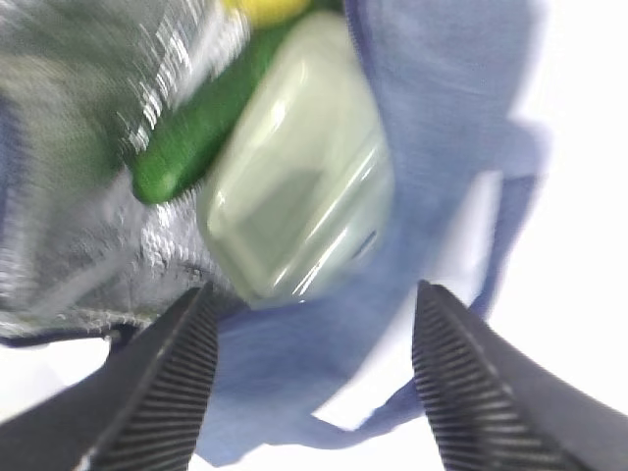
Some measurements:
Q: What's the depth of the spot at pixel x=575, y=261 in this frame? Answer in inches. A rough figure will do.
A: 8 inches
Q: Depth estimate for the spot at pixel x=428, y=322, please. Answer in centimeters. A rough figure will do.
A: 11 centimeters
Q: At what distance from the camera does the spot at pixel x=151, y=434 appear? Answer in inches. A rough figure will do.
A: 3 inches
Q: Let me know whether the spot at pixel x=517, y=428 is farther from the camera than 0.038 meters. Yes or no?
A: Yes
